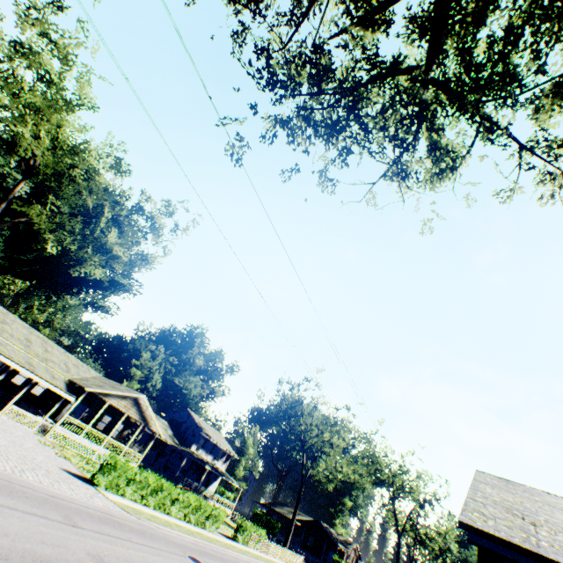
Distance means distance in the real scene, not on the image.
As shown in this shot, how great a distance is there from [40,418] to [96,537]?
19.3 meters

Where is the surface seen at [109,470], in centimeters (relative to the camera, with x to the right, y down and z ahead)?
(-1156, 1268, 1892)

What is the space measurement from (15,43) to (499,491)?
31.9m

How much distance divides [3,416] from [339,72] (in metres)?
32.6

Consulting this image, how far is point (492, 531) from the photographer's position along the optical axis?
110 inches

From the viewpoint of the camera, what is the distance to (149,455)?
129 ft

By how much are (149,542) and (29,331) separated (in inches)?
1042

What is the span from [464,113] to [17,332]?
37.5 m

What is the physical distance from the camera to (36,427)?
23.9 metres

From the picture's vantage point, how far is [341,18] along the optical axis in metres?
8.86

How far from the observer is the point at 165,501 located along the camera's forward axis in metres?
22.2

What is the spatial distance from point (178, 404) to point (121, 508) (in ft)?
166

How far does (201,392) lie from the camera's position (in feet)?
194

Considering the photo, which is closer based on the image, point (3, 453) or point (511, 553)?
point (511, 553)

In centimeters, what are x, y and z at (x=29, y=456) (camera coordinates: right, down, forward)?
(-1487, 1030, 1661)

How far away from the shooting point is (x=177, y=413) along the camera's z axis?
5119 centimetres

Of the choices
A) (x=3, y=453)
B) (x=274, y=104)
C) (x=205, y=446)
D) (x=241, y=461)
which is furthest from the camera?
(x=241, y=461)

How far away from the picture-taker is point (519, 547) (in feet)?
8.66

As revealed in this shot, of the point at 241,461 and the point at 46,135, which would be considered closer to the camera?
the point at 46,135

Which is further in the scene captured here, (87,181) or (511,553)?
(87,181)

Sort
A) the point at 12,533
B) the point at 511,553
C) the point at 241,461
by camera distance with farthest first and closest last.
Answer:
1. the point at 241,461
2. the point at 12,533
3. the point at 511,553

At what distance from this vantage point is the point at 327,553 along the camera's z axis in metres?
58.9

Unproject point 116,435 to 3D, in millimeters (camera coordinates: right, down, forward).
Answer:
(-19519, 18270, 33312)
